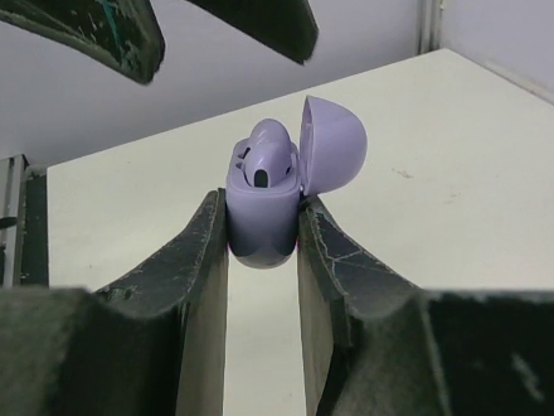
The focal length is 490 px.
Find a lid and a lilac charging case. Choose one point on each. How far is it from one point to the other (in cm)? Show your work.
Lid: at (331, 132), depth ≈ 12.7 cm
Lilac charging case: at (262, 211), depth ≈ 12.4 cm
Difference across the image ≈ 2.7 cm
Depth difference = 12.7 − 12.4 = 0.3 cm
Distance = √(difference across the image² + depth difference²) = √(2.7² + 0.3²) = 2.7 cm
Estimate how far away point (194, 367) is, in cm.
7.3
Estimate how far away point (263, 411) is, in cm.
39.1
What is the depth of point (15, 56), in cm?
67.9
